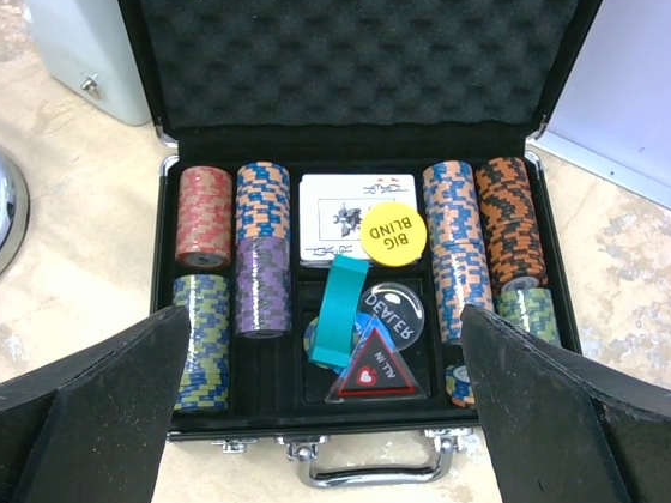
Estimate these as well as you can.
camera depth of the spot at pixel (229, 205) ... 34.8 cm.
can see the poker chip case ... True.
